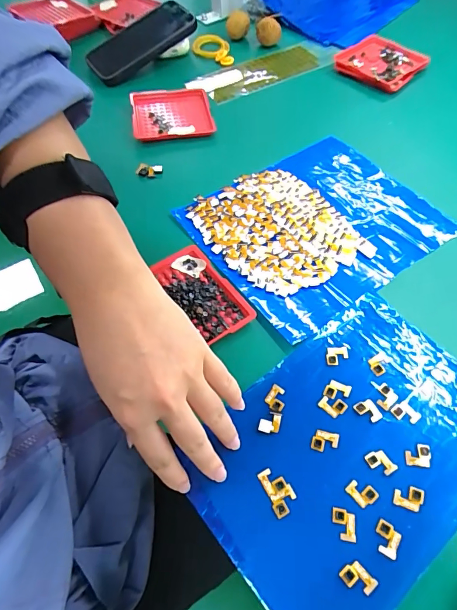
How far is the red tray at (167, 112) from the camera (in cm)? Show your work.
Opposite edges: (132, 118), (210, 111)
Real size ≈ 10.0 cm
Apparent size = √((210 - 132)² + (118 - 111)²) = 78 px
Focal length ≈ 390 px
Distance from the camera = focal length · real size / apparent size = 390 · 10.0 / 78 = 50.0 cm
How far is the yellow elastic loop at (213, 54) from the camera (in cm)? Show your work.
Opposite edges: (192, 43), (234, 60)
Real size ≈ 6.8 cm
Apparent size = √((234 - 192)² + (60 - 43)²) = 45 px
Distance from the camera = focal length · real size / apparent size = 390 · 6.8 / 45 = 58.9 cm
